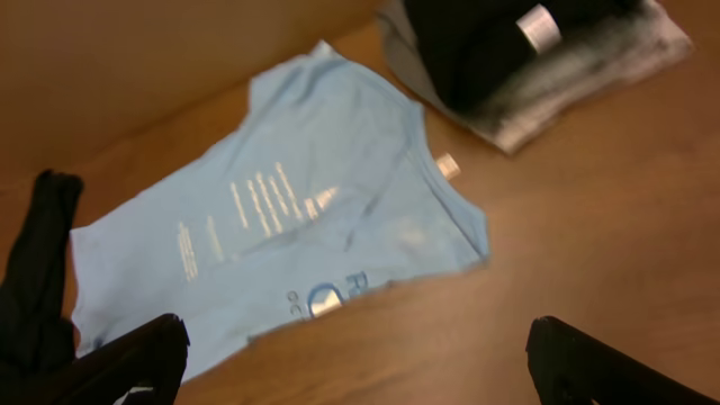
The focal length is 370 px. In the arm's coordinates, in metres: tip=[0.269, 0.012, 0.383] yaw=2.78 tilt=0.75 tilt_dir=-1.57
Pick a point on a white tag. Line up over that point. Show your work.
White tag: at (538, 26)
Spot straight below the gripper: (457, 308)
Offset right in the picture ≈ 0.104 m
Offset up in the picture ≈ 0.273 m
Picture right, in the arm's axes = (cos(yaw), sin(yaw)) = (cos(2.78), sin(2.78)) = (-0.935, 0.354)
Picture up, in the arm's axes = (-sin(yaw), cos(yaw)) = (-0.354, -0.935)
Move = offset right × picture right + offset up × picture up = 0.104 × (-0.935, 0.354) + 0.273 × (-0.354, -0.935) = (-0.194, -0.218) m
New position = tip + move = (0.269, 0.012) + (-0.194, -0.218) = (0.075, -0.206) m
Length of the move = √((-0.194)² + (-0.218)²) = 0.292 m
Lined up before the move (within 0.02 m)? 0.292 ≥ 0.02, so no
